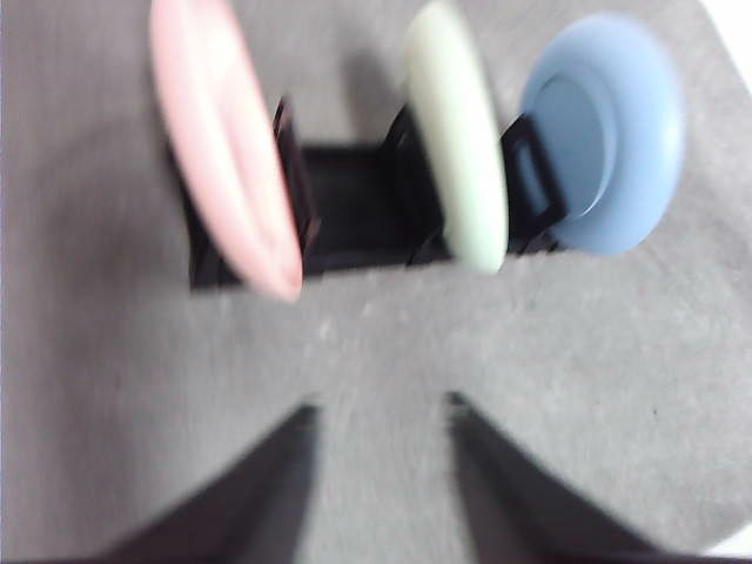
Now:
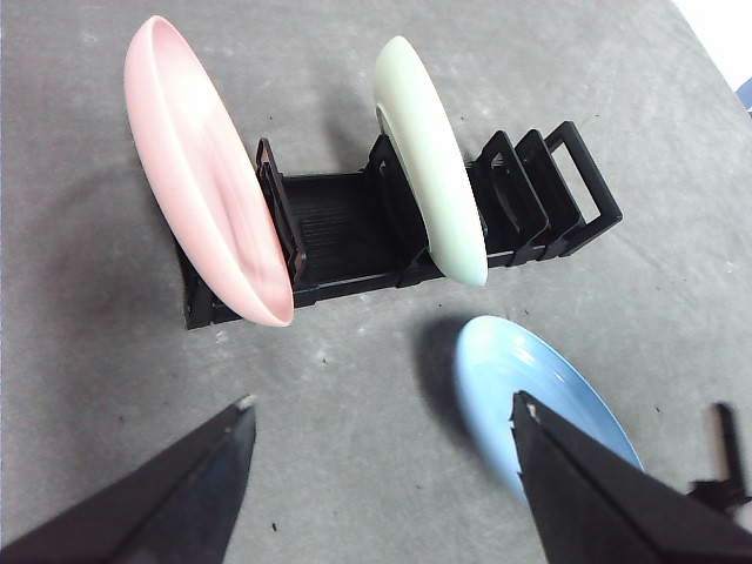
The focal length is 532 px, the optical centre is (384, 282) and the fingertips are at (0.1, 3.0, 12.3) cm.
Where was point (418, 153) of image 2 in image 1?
[448, 125]
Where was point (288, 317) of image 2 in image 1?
[297, 288]
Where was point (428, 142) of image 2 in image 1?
[459, 115]
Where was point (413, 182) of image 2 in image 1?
[437, 156]
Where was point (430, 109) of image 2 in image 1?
[464, 83]
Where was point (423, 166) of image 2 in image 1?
[451, 139]
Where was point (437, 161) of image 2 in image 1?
[467, 136]
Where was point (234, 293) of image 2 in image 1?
[249, 256]
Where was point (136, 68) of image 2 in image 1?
[168, 21]
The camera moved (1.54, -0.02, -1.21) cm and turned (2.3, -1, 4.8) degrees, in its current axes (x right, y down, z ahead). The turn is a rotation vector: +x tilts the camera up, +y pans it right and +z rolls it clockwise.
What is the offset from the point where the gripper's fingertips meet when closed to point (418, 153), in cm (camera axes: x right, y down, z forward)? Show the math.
Match in image 1: (448, 125)
Lens distortion: small
Corrected for the turn = (448, 125) rotated by (-2.3, 1, -4.8) degrees = (444, 143)
Disparity in x = 444 - 418 = 26 px
Pixels from centre = 444 - 384 = 60 px
Depth = (focal length × move right - pixels from centre × move ahead) / disparity = (532 × 1.54 - 60 × (-1.21)) / 26 = (819.28 - (-72.6)) / 26 = 891.88 / 26 = 34.3 cm
Right of the camera = (x - centre x) × depth / focal length = (418 - 384) × 34.3 / 532 = 2.2 cm
Down from the camera = (y - centre y) × depth / focal length = (153 - 282) × 34.3 / 532 = -8.3 cm
Offset = (right, down, depth) - fingertips = (2.2, -8.3, 34.3) - (0.1, 3.0, 12.3) = (2.1, -11.3, 22.0) cm
If I closed now, would that point be between the fingertips? no
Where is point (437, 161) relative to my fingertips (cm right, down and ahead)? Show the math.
Match in image 1: (467, 136)
Lens distortion: small
Corrected for the turn = (467, 136) rotated by (-2.3, 1, -4.8) degrees = (464, 152)
Disparity in x = 464 - 437 = 27 px
Pixels from centre = 464 - 384 = 80 px
Depth = (focal length × move right - pixels from centre × move ahead) / disparity = (532 × 1.54 - 80 × (-1.21)) / 27 = (819.28 - (-96.8)) / 27 = 916.08 / 27 = 33.9 cm
Right of the camera = (x - centre x) × depth / focal length = (437 - 384) × 33.9 / 532 = 3.4 cm
Down from the camera = (y - centre y) × depth / focal length = (161 - 282) × 33.9 / 532 = -7.7 cm
Offset = (right, down, depth) - fingertips = (3.4, -7.7, 33.9) - (0.1, 3.0, 12.3) = (3.3, -10.7, 21.6) cm
If I closed now, would that point be between the fingertips? no
